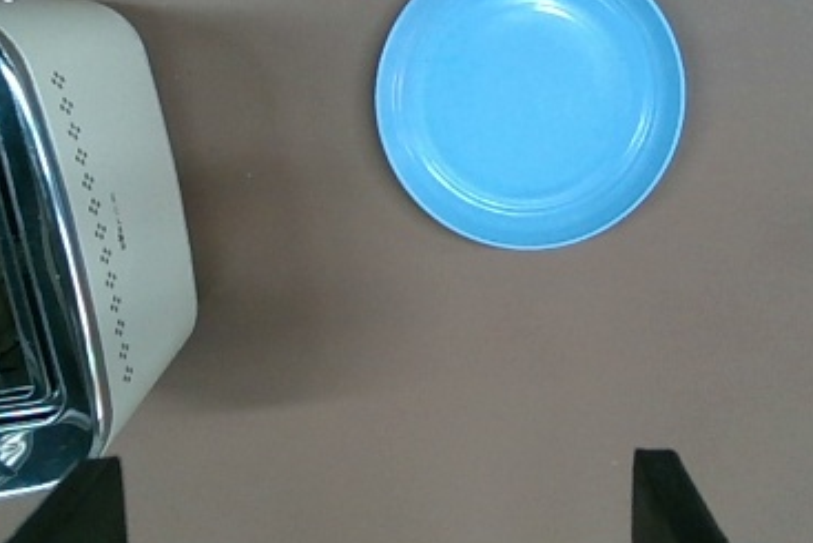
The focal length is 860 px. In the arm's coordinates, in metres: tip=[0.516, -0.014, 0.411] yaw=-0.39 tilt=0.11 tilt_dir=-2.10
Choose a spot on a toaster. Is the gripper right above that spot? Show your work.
Toaster: pixel (103, 205)
Going straight down, the gripper lands at: (432, 121)
Gap right in the picture ≈ -0.170 m
Gap up in the picture ≈ -0.020 m
Picture right, in the arm's axes = (cos(yaw), sin(yaw)) = (cos(-0.39), sin(-0.39)) = (0.925, -0.380)
Picture up, in the arm's axes = (-sin(yaw), cos(yaw)) = (0.380, 0.925)
Move = gap right × picture right + gap up × picture up = -0.170 × (0.925, -0.380) + (-0.020) × (0.380, 0.925) = (-0.165, 0.046) m
Goal = tip + move = (0.516, -0.014) + (-0.165, 0.046) = (0.351, 0.032) m
Length of the move = √((-0.165)² + 0.046²) = 0.171 m
Lined up (within 0.02 m)? 0.171 ≥ 0.02, so no
